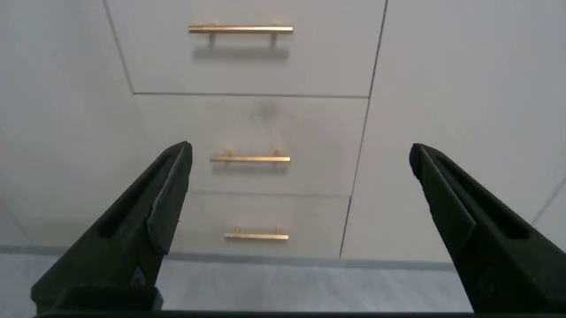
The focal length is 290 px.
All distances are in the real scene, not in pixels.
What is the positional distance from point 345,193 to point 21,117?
69.2 centimetres

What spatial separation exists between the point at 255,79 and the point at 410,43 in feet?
0.874

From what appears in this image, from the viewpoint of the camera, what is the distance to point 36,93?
0.529 meters

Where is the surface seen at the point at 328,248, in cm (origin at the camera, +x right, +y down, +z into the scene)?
(13.4, 25.9, 81.6)

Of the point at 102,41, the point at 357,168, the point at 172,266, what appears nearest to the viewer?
the point at 102,41

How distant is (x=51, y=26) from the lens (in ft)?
1.483

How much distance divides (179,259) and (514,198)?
890mm

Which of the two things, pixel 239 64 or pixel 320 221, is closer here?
pixel 239 64

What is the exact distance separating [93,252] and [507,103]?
67.2 cm

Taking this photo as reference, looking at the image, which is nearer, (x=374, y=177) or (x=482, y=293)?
(x=482, y=293)

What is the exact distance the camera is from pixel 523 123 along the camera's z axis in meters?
0.556

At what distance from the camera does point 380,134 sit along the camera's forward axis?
0.577 m

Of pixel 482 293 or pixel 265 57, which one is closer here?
pixel 482 293

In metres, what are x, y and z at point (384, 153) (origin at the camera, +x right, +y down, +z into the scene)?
(0.216, -0.009, 0.604)

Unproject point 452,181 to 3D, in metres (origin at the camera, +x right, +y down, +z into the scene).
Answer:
(0.057, 0.008, 0.096)

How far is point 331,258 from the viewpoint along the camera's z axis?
837 millimetres

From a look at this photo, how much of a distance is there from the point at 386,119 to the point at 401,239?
0.389m

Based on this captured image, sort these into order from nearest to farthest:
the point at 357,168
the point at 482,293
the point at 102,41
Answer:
the point at 482,293, the point at 102,41, the point at 357,168

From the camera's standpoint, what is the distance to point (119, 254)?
70 mm

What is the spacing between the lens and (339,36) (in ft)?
1.519

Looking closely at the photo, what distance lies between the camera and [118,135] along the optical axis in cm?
58.3

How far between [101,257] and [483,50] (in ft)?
1.956

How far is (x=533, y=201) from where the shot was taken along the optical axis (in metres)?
0.673
